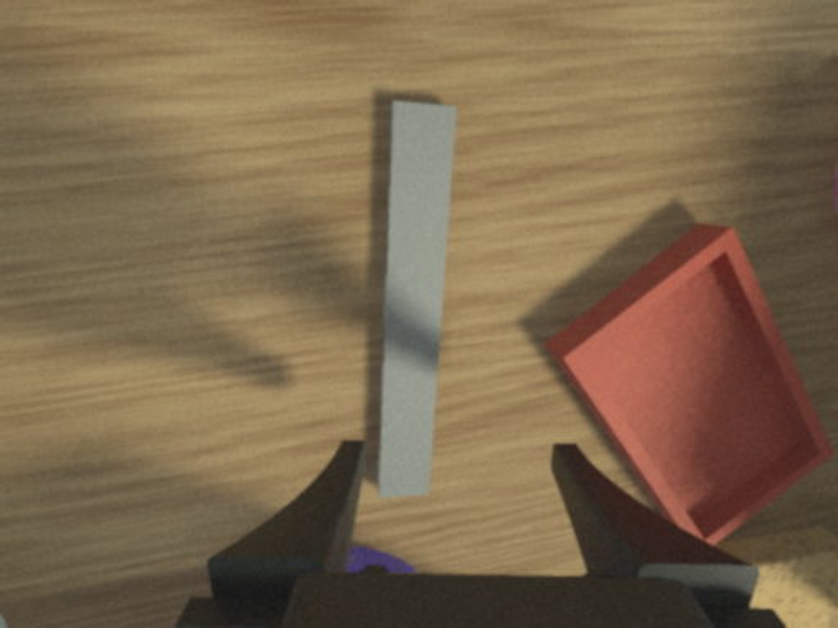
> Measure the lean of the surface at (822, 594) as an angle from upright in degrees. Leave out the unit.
90
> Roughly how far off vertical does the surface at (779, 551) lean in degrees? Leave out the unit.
2
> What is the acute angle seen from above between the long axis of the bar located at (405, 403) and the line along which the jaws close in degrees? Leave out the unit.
87
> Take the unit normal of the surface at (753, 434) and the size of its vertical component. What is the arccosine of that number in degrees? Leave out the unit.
0
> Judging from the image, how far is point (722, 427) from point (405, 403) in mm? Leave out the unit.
126
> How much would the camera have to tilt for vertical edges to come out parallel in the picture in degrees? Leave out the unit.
71
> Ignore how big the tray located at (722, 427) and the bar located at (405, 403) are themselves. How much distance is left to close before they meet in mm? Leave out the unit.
38
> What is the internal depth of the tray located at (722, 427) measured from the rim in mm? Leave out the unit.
8
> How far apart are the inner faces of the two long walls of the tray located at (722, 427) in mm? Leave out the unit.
56
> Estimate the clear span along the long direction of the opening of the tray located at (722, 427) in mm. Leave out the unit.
101
